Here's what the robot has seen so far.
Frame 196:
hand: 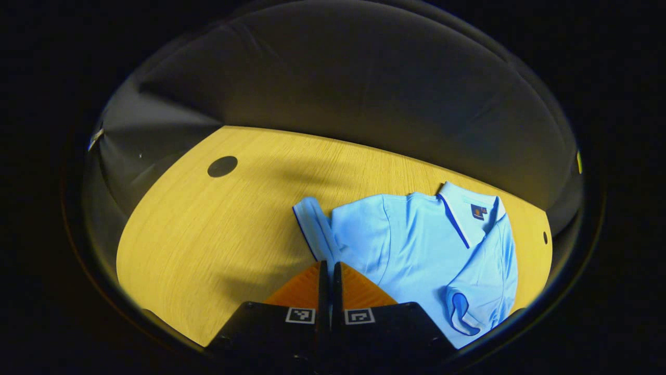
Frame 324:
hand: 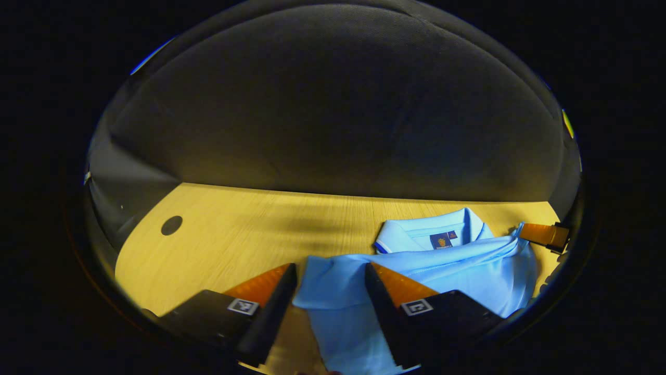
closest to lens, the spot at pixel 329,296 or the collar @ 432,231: The spot at pixel 329,296.
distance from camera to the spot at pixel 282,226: 8.7 in.
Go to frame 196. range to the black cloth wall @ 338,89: 7.2 in.
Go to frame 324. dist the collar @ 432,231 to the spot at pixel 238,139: 11.3 in.
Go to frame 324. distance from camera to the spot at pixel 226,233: 8.2 in.
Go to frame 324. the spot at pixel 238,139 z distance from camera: 6.7 in.
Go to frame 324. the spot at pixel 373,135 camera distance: 6.3 in.
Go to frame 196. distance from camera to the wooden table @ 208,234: 6.2 in.
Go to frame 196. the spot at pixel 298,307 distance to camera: 2.7 in.
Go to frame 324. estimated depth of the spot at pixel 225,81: 4.0 in.
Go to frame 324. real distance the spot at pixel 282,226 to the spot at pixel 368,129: 7.0 in.
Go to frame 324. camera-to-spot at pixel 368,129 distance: 6.0 in.
